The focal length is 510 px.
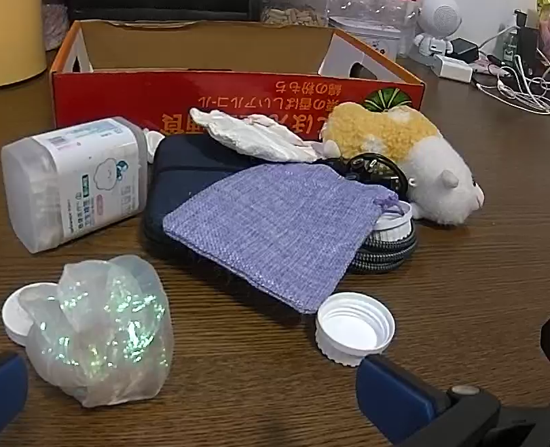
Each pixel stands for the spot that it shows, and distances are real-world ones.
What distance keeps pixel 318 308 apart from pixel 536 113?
0.66m

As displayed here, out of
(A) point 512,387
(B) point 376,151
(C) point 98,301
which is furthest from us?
(B) point 376,151

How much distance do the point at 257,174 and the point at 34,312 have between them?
19.4cm

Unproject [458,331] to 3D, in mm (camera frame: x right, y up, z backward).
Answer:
(110, -62, -281)

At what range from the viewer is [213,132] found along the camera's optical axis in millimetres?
336

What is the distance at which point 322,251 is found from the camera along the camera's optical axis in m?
0.29

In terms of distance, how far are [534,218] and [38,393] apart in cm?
41.5

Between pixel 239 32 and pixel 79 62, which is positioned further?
pixel 239 32

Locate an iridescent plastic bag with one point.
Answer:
[102,333]

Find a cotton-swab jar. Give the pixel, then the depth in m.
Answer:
[74, 183], 0.272 m

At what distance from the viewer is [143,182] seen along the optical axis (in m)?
0.31

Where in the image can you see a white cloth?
(254,139)

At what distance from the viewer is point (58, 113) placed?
372 millimetres

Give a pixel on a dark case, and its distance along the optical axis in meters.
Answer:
(176, 183), 0.319 meters

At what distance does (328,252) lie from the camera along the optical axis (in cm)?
28.9

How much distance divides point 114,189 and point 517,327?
0.877 ft

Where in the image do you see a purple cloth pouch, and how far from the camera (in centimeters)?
(278,234), 29.2 centimeters

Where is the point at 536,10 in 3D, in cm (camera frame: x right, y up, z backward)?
(56.6, 44.0, -89.1)

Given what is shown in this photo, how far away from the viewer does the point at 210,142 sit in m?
0.38

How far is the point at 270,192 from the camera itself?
0.33 metres

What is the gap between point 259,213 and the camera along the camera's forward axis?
302mm

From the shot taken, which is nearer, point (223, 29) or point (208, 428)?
point (208, 428)

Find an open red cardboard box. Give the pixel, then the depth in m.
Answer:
(233, 95), 0.403 m
